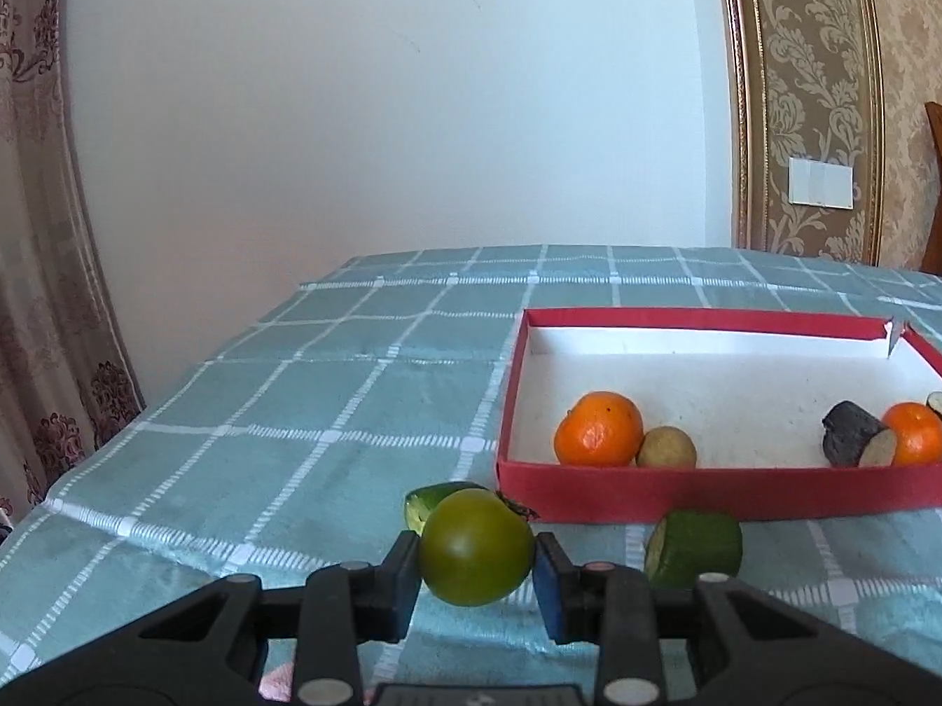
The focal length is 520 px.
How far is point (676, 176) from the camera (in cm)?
84.6
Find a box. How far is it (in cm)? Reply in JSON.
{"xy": [751, 382], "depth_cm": 32.0}
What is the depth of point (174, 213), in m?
0.799
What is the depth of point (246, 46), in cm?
67.4
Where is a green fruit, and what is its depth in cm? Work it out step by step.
Pixel: (475, 546)
Endpoints: (434, 594), (510, 509)
Size in the image = sqrt((510 - 434)^2 + (594 - 509)^2) = 114 px
True size: about 3.2 cm
Distance = focal length * true size / size in the image = 520 * 3.2 / 114 = 14.6 cm
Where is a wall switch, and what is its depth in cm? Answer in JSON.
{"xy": [814, 183], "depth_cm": 77.2}
